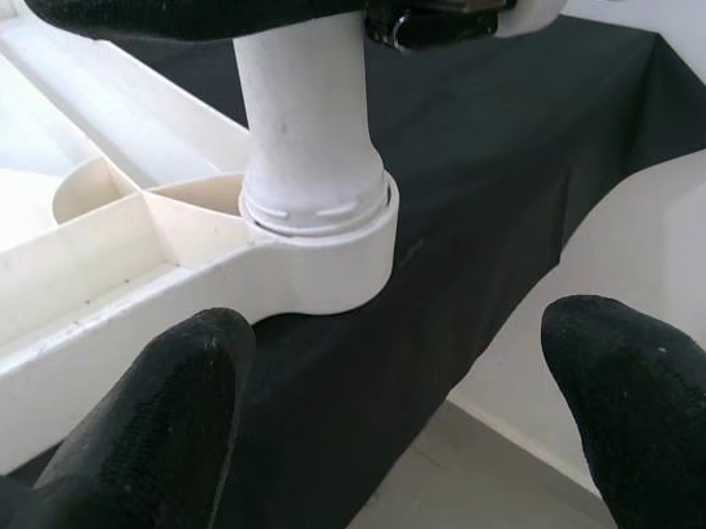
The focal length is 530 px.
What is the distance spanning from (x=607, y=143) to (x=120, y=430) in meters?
0.46

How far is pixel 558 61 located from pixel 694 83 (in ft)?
0.39

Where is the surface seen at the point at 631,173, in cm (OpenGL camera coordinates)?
(26.5, 8.7, -49.5)

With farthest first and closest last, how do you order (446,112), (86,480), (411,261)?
(446,112)
(411,261)
(86,480)

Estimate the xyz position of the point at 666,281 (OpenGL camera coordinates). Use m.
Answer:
(0.344, -0.019, -0.572)

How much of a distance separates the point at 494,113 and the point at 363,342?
0.745ft

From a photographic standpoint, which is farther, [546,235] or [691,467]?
[546,235]

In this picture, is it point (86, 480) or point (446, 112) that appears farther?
point (446, 112)

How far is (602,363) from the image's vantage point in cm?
8.1

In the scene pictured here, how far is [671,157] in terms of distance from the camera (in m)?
0.47

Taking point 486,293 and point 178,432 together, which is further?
point 486,293

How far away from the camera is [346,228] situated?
21.4 centimetres

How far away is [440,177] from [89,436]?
0.28 meters

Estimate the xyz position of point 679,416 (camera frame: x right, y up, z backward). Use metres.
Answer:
(0.042, -0.020, -0.067)

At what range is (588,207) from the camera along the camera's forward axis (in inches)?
17.47

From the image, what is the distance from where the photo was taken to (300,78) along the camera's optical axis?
170 millimetres

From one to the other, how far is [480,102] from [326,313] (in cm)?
24.3

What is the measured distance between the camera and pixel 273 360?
0.22m

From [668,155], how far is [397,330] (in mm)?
360

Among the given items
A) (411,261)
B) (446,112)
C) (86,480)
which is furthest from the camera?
(446,112)

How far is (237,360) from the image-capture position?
9.1cm

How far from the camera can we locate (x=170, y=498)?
66 millimetres

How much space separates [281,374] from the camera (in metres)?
0.22
